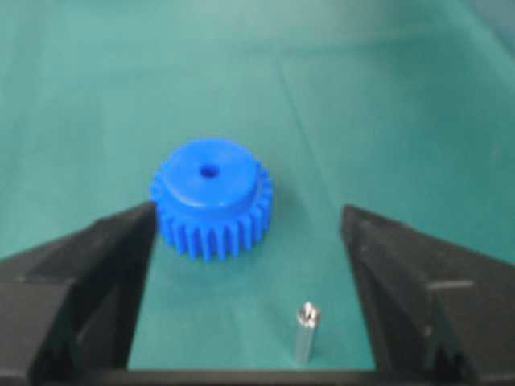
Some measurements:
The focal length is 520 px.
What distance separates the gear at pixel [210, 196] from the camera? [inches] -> Close to 12.3 inches.
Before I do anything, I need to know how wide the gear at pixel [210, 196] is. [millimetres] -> 76 millimetres
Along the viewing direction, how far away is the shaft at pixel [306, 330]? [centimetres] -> The shaft at pixel [306, 330] sits about 26.7 centimetres away.
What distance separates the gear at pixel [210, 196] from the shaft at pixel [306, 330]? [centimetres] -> Best guess: 9.8 centimetres.
